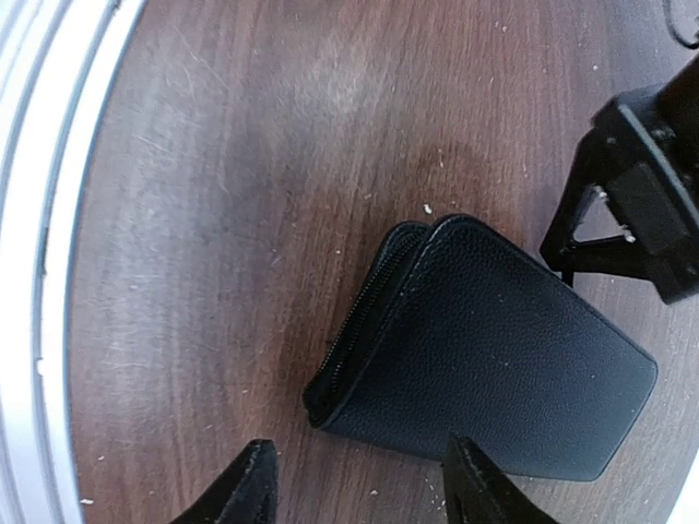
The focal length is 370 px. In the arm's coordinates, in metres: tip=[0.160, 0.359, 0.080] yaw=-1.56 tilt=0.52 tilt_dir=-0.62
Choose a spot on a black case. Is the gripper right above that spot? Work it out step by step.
Black case: pixel (464, 341)
Spot straight below the gripper: (320, 398)
Offset right in the image ≈ 0.056 m
Offset up in the image ≈ 0.021 m
Image right, in the arm's axes = (cos(yaw), sin(yaw)) = (cos(-1.56), sin(-1.56)) = (0.011, -1.000)
Image up, in the arm's axes = (-sin(yaw), cos(yaw)) = (1.000, 0.011)
Move = offset right × image right + offset up × image up = 0.056 × (0.011, -1.000) + 0.021 × (1.000, 0.011) = (0.022, -0.056) m
Goal = tip + move = (0.160, 0.359) + (0.022, -0.056) = (0.182, 0.303) m
Length of the move = √(0.022² + (-0.056)²) = 0.060 m
Lined up (within 0.02 m)? 0.060 ≥ 0.02, so no
